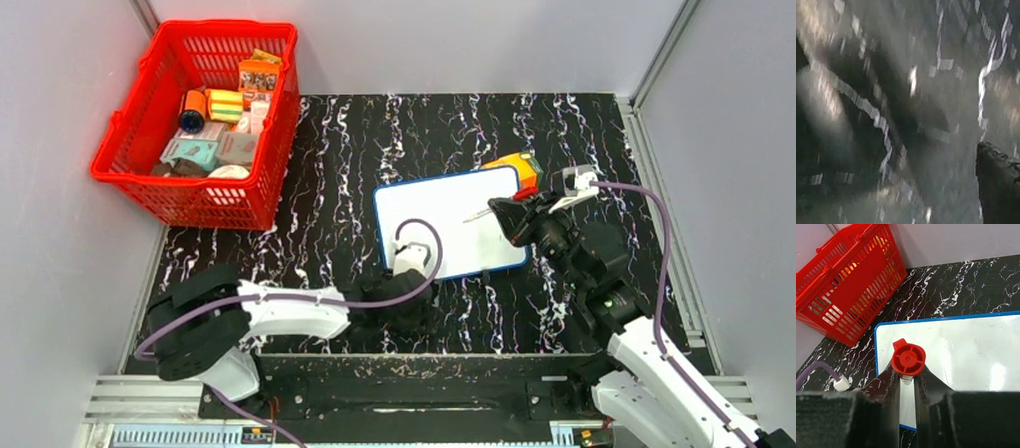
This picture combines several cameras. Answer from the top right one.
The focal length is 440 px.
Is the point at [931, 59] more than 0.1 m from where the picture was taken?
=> Yes.
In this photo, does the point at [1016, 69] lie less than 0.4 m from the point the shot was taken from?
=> Yes.
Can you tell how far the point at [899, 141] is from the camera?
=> Approx. 0.166 m.
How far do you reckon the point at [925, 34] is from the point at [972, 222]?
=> Approx. 0.081 m.
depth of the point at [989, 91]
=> Approx. 0.175 m.
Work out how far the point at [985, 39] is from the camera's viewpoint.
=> Approx. 0.170 m.
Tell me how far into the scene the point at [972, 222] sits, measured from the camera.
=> Approx. 0.186 m.
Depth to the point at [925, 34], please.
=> Approx. 0.161 m.
